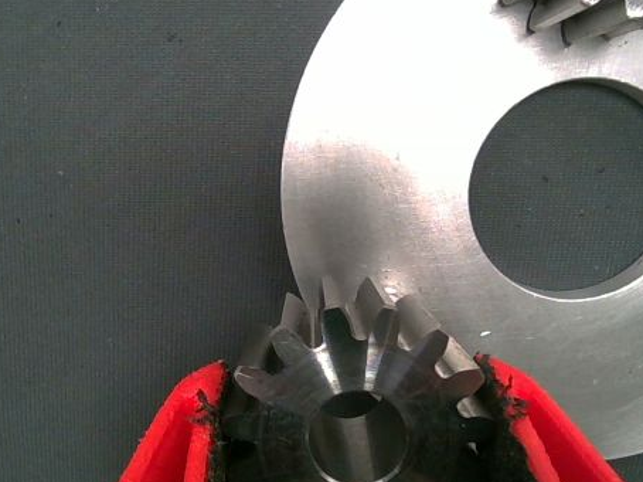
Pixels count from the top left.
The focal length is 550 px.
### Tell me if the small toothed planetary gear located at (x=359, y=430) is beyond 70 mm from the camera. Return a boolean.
true

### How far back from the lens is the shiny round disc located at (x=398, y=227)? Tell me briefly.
Depth: 130 mm.

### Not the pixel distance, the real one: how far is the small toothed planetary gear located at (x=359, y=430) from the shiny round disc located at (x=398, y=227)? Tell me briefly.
About 54 mm, straight-line.

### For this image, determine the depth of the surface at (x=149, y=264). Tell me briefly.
About 136 mm.

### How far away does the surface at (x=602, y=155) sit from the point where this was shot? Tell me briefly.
Roughly 132 mm from the viewpoint.

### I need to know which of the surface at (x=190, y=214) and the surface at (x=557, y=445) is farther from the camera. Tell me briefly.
The farther one is the surface at (x=190, y=214).

